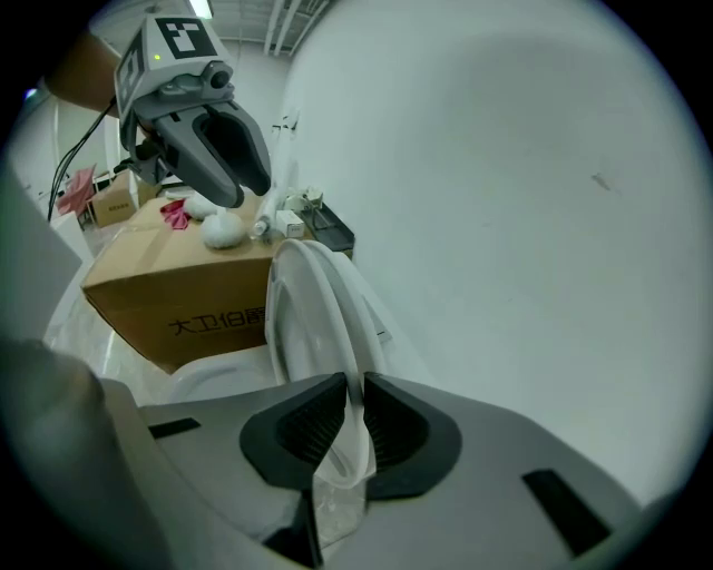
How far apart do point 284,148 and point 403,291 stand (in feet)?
5.294

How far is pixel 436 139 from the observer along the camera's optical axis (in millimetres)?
254

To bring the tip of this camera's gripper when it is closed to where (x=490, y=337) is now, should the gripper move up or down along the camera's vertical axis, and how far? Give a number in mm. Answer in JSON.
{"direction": "down", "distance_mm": 37}

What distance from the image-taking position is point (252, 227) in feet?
1.467

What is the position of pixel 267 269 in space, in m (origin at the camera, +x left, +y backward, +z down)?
(0.248, -0.432, -0.042)

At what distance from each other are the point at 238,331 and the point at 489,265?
28.56 inches

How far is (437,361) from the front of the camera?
12.91 inches

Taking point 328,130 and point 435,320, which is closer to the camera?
point 435,320

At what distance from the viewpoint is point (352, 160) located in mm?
491

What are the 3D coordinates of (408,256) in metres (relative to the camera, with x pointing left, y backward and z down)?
(-0.116, -0.371, -0.065)

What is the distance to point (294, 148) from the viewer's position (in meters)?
1.053

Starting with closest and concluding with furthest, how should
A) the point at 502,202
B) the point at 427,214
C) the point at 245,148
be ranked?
the point at 245,148, the point at 502,202, the point at 427,214

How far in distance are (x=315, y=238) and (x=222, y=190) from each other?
0.454 meters

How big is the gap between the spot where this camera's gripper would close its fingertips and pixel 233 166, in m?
0.224

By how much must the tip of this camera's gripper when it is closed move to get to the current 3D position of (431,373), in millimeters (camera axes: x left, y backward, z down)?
(-177, -233, 149)

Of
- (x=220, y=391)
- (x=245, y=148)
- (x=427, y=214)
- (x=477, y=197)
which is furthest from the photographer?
(x=220, y=391)

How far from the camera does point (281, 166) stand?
1.164 m

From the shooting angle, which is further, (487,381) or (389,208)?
(389,208)

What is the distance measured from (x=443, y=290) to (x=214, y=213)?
28.52 inches

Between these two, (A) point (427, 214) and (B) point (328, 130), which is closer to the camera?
(A) point (427, 214)

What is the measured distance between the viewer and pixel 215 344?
463mm

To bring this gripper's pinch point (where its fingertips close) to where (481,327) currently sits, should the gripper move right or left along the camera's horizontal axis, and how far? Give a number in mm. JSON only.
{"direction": "right", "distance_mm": 223}

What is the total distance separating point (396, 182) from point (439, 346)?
0.391m

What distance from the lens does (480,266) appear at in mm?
242

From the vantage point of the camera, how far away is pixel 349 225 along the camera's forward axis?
0.555 meters

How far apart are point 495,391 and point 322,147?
3.454ft

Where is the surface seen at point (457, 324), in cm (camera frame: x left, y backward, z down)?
(-19.0, -28.7, 7.5)
